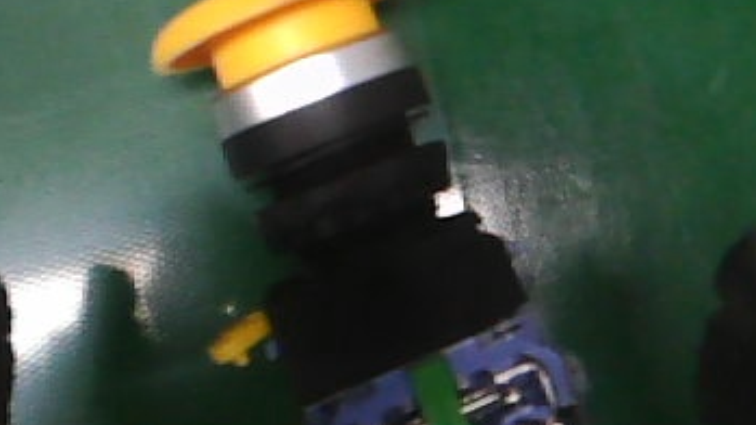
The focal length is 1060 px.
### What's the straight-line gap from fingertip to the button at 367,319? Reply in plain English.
2.6 centimeters away.

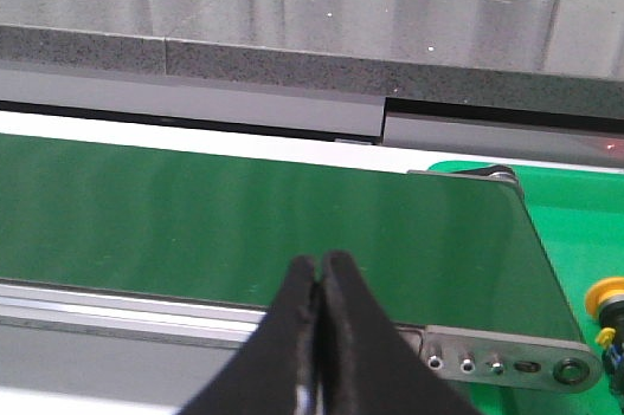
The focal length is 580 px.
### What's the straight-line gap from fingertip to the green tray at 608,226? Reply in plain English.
41.0 centimeters away.

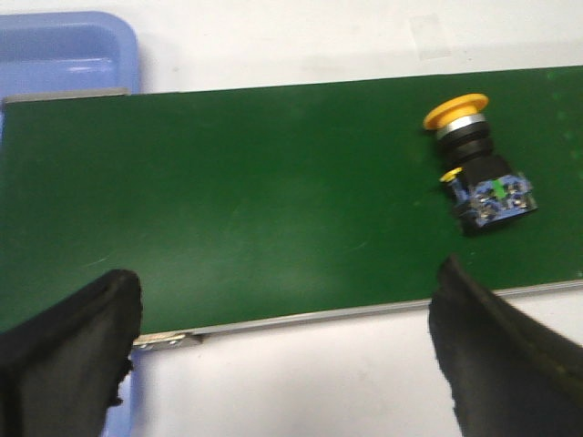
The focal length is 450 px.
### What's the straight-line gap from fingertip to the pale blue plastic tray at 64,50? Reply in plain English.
33.9 centimeters away.

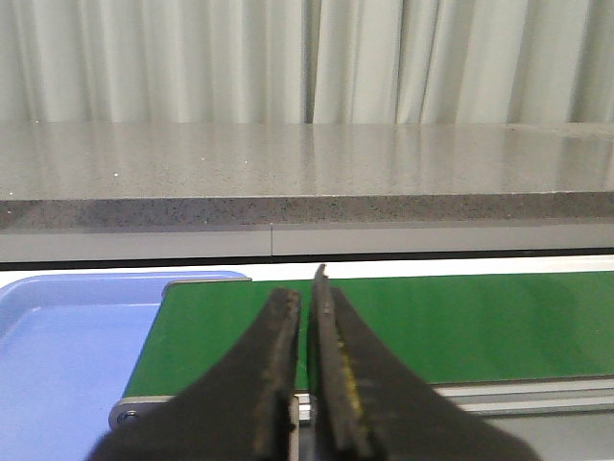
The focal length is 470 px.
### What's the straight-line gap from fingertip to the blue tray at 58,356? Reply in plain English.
40.4 centimeters away.

